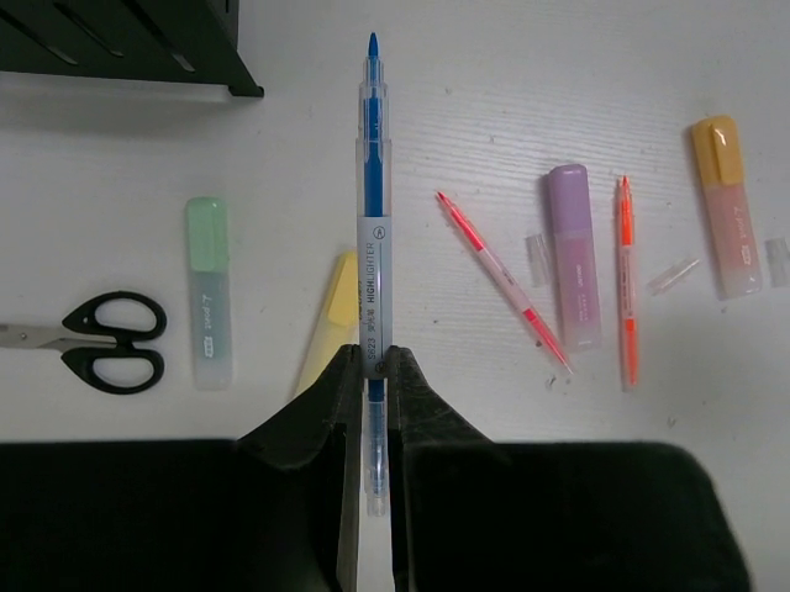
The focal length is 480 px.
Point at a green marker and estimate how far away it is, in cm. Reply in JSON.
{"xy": [206, 215], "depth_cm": 28.8}
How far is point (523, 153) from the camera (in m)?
0.310
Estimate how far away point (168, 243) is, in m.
0.301
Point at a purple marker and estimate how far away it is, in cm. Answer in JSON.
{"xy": [569, 190], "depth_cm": 29.8}
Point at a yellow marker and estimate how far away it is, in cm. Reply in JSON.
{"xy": [336, 329], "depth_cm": 29.9}
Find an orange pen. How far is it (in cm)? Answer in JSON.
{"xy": [630, 342], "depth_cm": 31.7}
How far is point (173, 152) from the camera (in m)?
0.298
